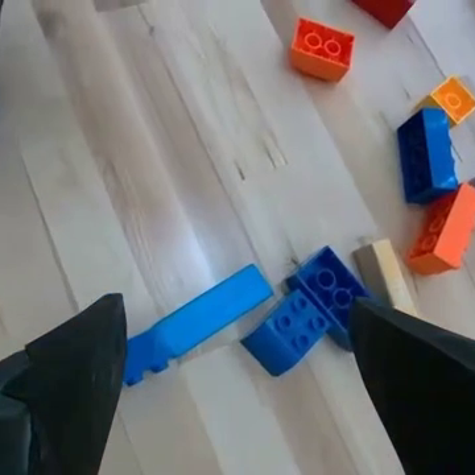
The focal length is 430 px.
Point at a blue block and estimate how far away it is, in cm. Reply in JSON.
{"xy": [429, 178], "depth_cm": 30.7}
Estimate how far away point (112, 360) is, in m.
0.09
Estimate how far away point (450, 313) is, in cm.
31.2
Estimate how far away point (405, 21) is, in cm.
37.9
